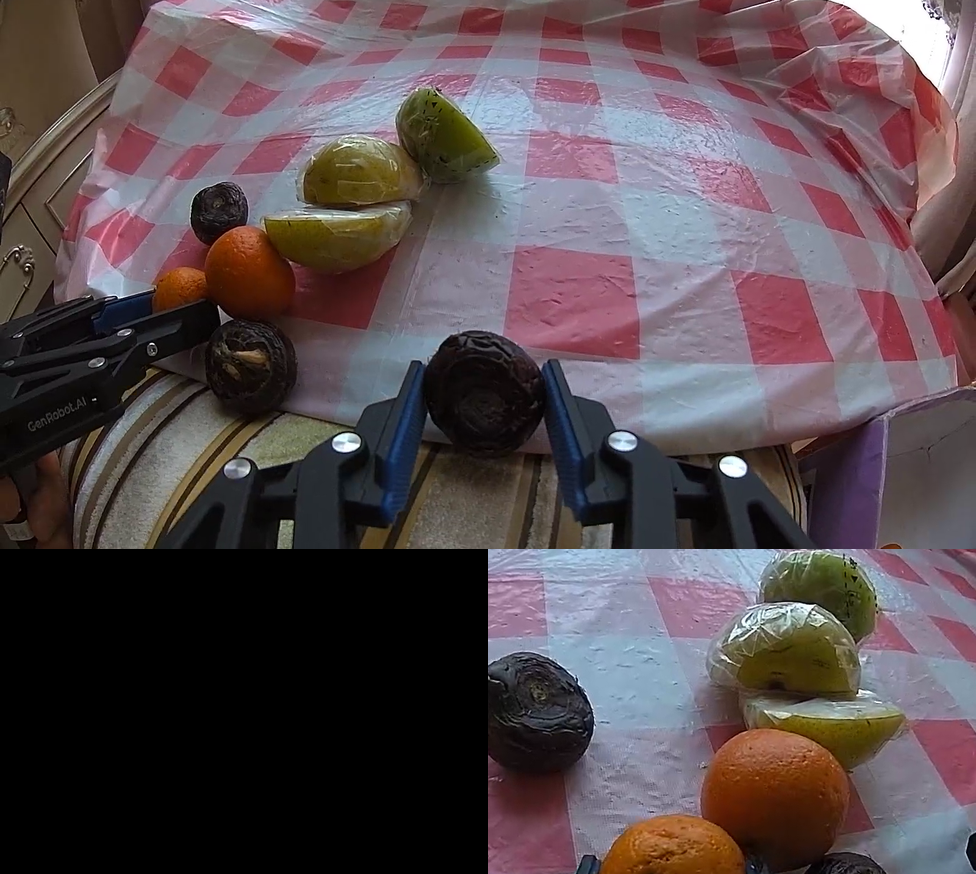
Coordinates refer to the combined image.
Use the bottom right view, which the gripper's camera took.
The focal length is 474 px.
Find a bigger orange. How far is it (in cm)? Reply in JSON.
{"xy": [777, 800], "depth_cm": 12.3}
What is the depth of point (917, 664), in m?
0.27
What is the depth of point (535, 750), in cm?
14.2
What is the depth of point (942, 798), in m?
0.19
